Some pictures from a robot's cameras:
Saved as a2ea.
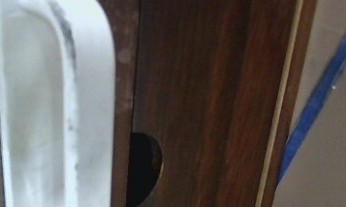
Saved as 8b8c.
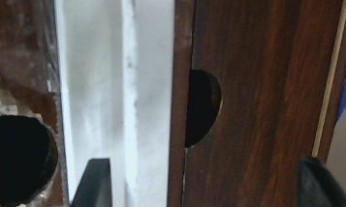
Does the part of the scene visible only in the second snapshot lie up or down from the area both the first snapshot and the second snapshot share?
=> down
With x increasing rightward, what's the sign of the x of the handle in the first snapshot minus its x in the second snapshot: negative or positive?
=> negative
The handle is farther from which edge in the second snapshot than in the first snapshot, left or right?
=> left
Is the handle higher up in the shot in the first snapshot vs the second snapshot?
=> no
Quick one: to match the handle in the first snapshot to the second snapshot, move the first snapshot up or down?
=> up
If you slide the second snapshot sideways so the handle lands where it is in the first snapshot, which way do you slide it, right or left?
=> left
